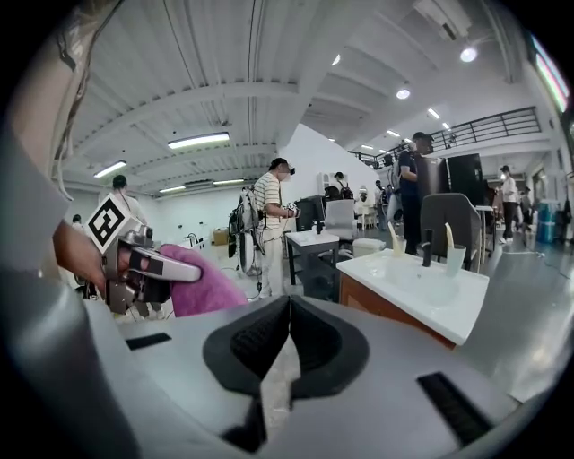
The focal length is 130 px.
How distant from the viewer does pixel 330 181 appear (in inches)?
157.27

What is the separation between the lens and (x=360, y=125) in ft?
17.068

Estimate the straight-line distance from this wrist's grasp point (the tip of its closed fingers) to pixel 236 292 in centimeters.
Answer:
11.6

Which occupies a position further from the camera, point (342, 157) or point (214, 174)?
point (214, 174)

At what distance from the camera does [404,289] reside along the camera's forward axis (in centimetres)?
37.9

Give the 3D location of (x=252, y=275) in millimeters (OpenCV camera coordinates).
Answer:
(-703, 827, 2492)

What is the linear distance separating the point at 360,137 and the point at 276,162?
6.514 meters

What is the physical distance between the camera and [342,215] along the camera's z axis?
1.981 meters

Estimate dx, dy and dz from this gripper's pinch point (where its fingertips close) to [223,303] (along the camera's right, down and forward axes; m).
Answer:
(-0.085, 0.046, 0.060)

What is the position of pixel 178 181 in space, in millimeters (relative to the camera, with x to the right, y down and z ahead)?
(-4538, -2097, 4436)

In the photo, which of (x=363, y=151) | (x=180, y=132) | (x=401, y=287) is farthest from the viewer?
(x=363, y=151)

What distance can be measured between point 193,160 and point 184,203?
9.406 ft

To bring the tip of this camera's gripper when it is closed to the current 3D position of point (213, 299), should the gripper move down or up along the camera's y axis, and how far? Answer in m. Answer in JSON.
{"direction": "down", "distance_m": 0.039}

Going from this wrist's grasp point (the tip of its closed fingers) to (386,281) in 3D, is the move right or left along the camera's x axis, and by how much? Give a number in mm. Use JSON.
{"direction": "right", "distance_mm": 395}

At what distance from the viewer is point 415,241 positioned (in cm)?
129.0

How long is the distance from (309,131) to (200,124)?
319.3 centimetres

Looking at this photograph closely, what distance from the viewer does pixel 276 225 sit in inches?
56.05

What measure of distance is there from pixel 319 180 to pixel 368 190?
2206 millimetres

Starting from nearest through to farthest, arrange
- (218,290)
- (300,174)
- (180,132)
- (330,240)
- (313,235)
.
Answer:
(218,290), (330,240), (313,235), (180,132), (300,174)

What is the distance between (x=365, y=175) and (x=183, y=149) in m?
5.993

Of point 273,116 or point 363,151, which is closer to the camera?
point 273,116

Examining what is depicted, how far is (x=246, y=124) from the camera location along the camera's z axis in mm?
2286

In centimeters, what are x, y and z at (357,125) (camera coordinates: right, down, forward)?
(335.8, -530.5, 521.1)

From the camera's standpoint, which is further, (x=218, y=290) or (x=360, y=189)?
(x=360, y=189)

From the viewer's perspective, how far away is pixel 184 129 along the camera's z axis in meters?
1.914

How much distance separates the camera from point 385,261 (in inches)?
25.07

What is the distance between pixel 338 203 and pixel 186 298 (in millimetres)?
2200
